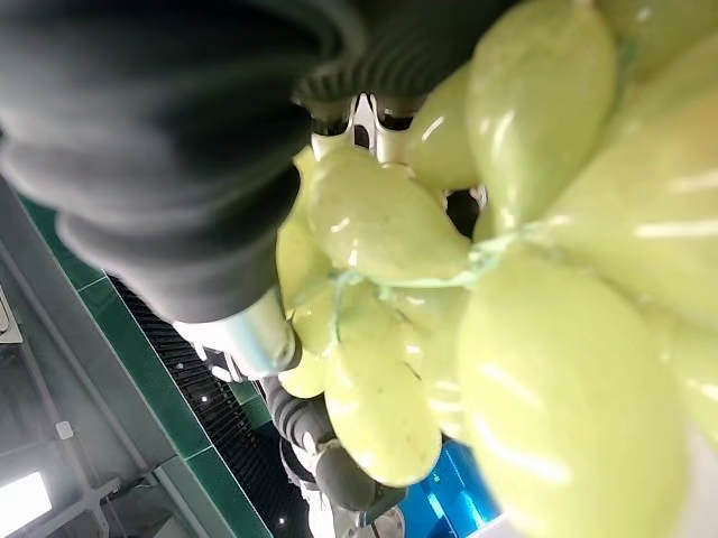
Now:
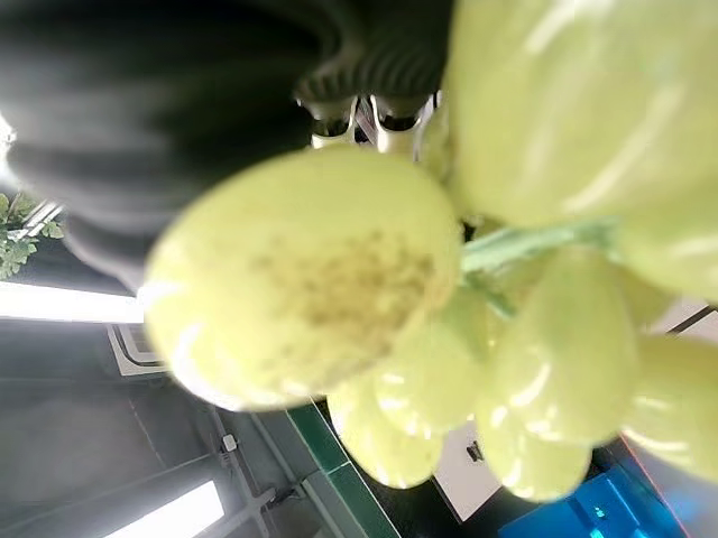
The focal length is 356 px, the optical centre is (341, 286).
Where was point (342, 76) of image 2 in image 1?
on the gripper
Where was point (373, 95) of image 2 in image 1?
on the gripper
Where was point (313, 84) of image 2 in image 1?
on the gripper
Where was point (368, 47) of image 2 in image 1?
on the gripper
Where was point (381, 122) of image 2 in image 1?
on the gripper
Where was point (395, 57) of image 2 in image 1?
on the gripper
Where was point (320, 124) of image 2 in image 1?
on the gripper
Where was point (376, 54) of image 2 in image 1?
on the gripper
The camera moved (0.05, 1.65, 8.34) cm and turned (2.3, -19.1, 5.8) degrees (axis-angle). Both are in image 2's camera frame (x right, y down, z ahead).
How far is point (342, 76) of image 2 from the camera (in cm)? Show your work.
Same point in image 1: it moves with the camera, so can't triangulate
Depth by eye ~ 6.7 cm
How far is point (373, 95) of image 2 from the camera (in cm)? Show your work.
Same point in image 1: it moves with the camera, so can't triangulate
Depth by eye ~ 7.9 cm
